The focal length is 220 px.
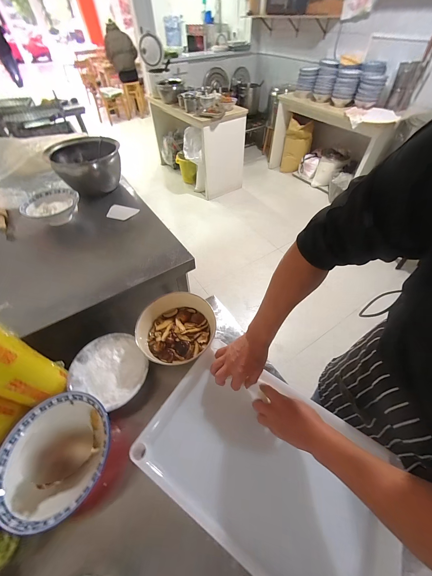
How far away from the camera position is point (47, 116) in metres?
1.771

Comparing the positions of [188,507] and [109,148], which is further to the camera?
[109,148]

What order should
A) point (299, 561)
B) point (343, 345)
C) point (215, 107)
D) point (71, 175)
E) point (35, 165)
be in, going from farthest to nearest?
point (215, 107), point (343, 345), point (35, 165), point (71, 175), point (299, 561)

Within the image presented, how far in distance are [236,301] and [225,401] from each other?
1.050 m

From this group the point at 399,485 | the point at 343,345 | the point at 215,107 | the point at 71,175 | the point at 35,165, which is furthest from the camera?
the point at 215,107

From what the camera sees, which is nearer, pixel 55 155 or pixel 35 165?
pixel 55 155

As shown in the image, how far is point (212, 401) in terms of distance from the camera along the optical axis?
61.2 centimetres

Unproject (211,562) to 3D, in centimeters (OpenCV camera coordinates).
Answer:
(-0.8, 54.4, 44.4)

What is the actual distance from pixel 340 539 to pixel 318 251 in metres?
0.503

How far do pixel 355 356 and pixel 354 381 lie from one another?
51 mm

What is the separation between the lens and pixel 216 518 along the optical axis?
0.371m

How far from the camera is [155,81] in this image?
7.041 ft

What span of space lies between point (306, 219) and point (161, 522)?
266.9 cm

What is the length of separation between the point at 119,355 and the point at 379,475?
0.546m

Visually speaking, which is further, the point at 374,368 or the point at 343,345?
the point at 343,345

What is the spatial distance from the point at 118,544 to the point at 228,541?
0.248 meters

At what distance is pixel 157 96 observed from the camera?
2.107 meters

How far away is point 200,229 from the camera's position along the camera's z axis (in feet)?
7.534

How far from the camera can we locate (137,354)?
55.3 cm

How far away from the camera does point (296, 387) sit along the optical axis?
4.039ft

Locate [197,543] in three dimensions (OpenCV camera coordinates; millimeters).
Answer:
(-38, 531, 466)

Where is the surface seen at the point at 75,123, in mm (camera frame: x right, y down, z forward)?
(-1348, -1572, 2149)

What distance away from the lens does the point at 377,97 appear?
78.15 inches
